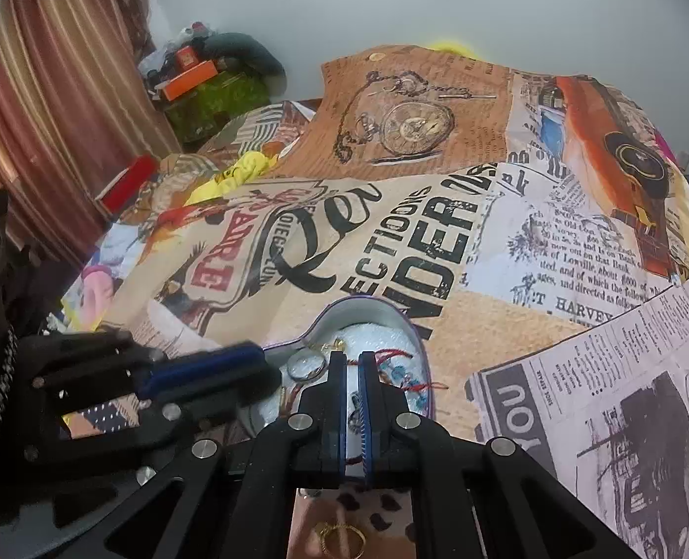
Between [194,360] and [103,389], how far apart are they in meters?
0.046

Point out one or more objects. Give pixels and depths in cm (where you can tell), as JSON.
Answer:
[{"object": "heart-shaped purple tin", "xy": [411, 336], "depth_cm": 15.0}, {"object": "gold hoop earring", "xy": [341, 540]}, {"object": "cluttered shelf", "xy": [208, 84], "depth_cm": 116.6}]

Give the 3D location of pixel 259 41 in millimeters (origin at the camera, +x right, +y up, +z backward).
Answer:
(-464, 1305, -1237)

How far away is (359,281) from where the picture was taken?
0.706 ft

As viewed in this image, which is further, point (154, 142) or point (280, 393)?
point (154, 142)

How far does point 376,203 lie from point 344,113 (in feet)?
1.042

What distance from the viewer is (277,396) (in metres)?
0.145

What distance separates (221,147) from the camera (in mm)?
960

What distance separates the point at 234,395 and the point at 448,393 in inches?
4.47

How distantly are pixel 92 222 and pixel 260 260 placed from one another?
5.373 ft

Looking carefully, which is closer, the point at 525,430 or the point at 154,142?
the point at 525,430

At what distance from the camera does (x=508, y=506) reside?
0.144 feet

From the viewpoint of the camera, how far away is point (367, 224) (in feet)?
0.830

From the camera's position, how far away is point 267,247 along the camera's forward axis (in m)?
0.274

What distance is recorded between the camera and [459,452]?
6.7cm

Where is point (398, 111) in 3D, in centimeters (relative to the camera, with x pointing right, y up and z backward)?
(9.4, 29.8, -47.4)

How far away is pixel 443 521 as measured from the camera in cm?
4.3

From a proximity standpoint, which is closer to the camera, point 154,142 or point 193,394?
point 193,394
